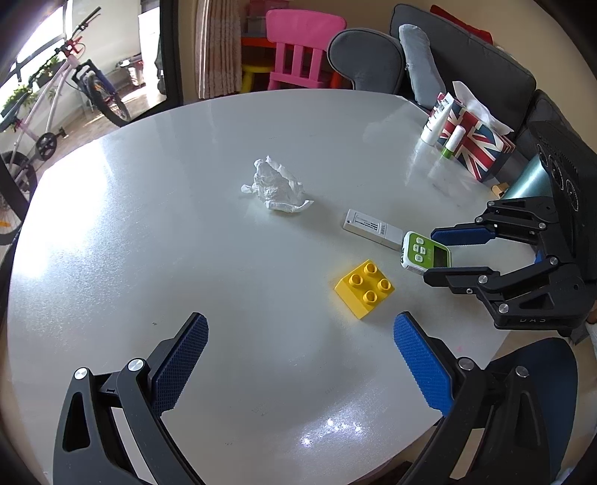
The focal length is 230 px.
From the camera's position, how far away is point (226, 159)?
23.7cm

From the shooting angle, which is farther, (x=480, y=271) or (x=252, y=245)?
(x=252, y=245)

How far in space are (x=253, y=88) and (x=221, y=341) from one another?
4.691 feet

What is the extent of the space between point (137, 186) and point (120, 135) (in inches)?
6.84

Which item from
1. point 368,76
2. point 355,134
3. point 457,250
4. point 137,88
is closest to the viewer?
point 457,250

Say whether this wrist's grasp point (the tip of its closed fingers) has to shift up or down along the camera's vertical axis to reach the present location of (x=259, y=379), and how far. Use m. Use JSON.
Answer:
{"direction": "down", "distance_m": 0.049}

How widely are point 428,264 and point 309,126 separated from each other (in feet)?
0.82

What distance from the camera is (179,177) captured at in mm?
215

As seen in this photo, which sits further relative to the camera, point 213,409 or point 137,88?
point 137,88

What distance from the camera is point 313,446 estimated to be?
0.11 m

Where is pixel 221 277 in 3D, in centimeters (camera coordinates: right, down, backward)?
(-6.1, 1.9, -16.7)

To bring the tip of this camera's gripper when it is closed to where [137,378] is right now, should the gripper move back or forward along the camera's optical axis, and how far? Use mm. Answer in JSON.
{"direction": "back", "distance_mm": 75}

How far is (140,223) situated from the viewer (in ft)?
0.59

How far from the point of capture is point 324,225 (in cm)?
20.6

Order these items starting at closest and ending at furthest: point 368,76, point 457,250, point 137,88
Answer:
point 457,250 < point 368,76 < point 137,88

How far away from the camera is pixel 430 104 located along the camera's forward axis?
481mm

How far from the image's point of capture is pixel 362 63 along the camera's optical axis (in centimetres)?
47.4

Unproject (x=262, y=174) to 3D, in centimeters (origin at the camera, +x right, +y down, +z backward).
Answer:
(-3.3, -6.6, -18.3)

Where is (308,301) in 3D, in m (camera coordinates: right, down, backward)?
(0.005, 0.036, -0.168)

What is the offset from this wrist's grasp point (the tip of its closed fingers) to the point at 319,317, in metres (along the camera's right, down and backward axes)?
(0.013, 0.012, -0.032)

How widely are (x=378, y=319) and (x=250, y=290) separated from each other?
101 mm

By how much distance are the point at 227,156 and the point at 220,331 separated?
0.636 ft

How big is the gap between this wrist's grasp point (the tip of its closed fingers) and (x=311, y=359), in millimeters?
42

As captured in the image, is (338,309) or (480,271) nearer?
(480,271)

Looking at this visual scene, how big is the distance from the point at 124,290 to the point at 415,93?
75.9 centimetres

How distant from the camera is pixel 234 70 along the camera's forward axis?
89.9 centimetres

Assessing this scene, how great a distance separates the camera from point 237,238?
7.35 inches
